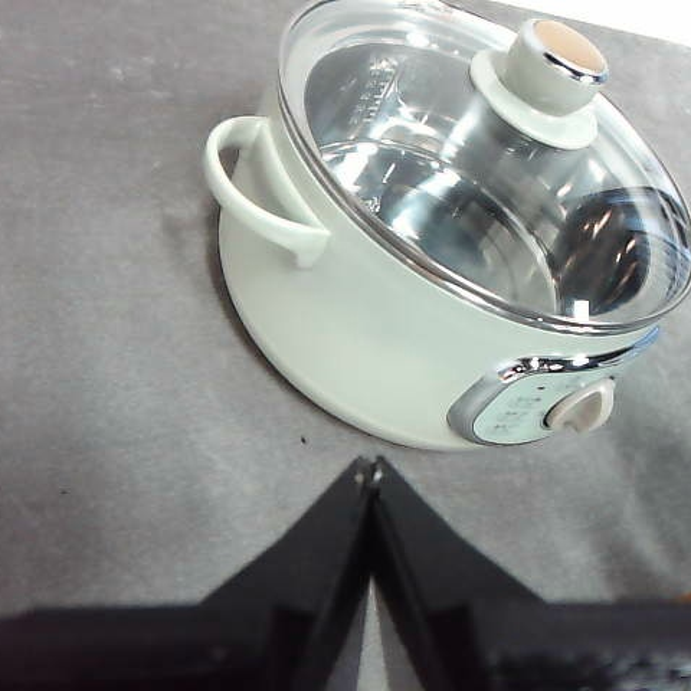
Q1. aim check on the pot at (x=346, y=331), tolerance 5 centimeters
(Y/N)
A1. Y

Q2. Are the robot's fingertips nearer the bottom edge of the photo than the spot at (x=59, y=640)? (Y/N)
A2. N

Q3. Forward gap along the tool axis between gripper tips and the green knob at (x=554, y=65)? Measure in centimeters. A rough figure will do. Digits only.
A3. 20

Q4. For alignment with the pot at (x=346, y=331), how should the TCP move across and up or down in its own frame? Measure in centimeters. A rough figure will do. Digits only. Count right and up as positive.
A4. [-1, -3]

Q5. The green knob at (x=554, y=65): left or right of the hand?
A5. right

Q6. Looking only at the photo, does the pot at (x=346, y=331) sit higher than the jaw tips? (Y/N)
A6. Y

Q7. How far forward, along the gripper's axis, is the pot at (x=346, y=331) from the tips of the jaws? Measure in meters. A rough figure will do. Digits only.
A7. 0.17

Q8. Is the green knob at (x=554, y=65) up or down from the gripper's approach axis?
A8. up

